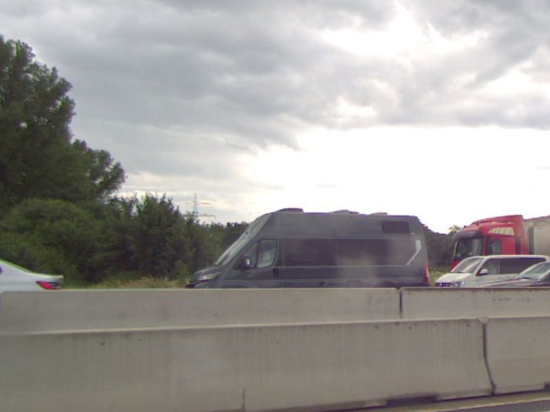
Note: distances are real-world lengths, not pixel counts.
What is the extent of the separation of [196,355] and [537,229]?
27303 millimetres

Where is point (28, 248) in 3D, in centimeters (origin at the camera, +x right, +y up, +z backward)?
(-1875, -340, -5910)

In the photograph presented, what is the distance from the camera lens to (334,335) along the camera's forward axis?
6.72 m

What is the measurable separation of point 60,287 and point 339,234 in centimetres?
746

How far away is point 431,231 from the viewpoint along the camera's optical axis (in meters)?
18.5

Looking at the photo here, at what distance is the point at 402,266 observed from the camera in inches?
718

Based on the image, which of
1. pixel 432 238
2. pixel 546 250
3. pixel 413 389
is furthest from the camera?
pixel 546 250

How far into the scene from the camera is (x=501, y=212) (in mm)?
28966

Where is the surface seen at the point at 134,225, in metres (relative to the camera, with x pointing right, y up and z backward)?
(-10.99, -1.66, -59.36)

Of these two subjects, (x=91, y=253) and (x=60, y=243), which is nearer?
(x=91, y=253)

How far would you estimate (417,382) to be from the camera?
6797 mm

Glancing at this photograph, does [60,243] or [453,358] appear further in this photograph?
[60,243]

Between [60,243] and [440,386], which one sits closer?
[440,386]

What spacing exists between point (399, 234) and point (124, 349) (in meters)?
13.1

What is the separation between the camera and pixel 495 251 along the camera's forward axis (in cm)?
2396

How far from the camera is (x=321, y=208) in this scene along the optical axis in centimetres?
1791

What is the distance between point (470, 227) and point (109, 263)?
41.3 meters

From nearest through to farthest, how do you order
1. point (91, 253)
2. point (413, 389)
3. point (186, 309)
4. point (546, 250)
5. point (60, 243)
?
1. point (413, 389)
2. point (186, 309)
3. point (546, 250)
4. point (91, 253)
5. point (60, 243)

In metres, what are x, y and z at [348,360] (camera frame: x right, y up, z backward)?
(0.72, -1.47, -6.70)

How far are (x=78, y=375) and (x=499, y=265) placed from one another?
20.4m

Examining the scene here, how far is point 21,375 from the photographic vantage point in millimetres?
5922

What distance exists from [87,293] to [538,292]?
8.08 metres

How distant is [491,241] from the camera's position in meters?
28.2
